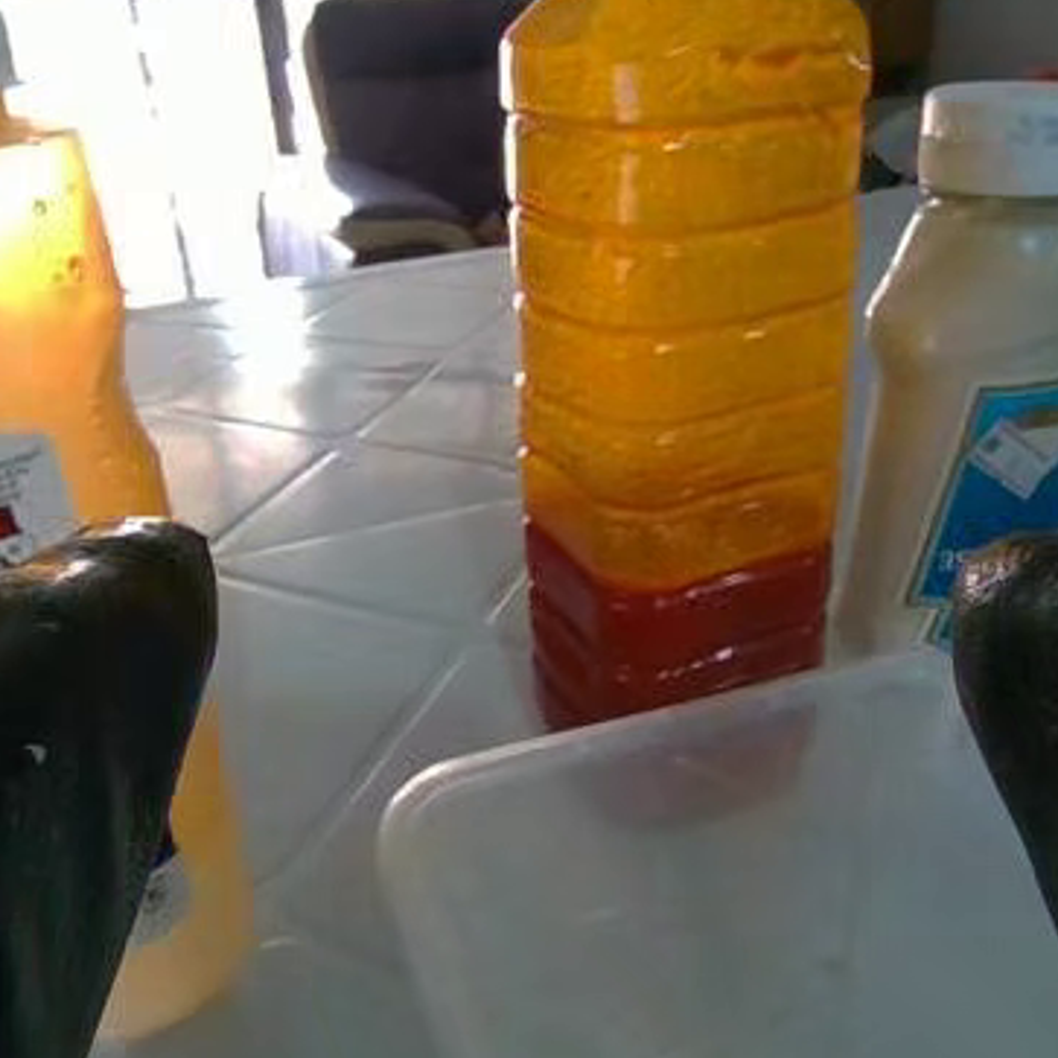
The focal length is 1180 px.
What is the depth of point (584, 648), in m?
0.253
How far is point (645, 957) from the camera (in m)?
0.217
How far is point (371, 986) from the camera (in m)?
0.223
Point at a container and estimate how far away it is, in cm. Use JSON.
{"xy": [689, 65], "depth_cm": 19.8}
